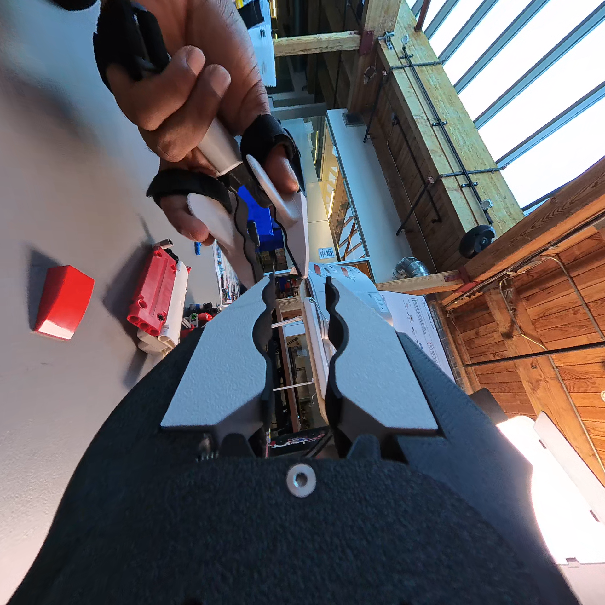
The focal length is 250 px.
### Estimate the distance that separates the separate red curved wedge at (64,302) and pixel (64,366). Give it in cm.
around 3.1 centimetres

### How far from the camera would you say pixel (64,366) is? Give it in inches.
around 4.8 inches

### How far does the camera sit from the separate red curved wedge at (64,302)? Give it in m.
around 0.119 metres

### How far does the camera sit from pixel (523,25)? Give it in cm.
around 355.2 centimetres

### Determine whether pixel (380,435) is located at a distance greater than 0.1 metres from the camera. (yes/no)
no

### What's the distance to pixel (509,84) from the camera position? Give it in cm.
around 367.3 centimetres

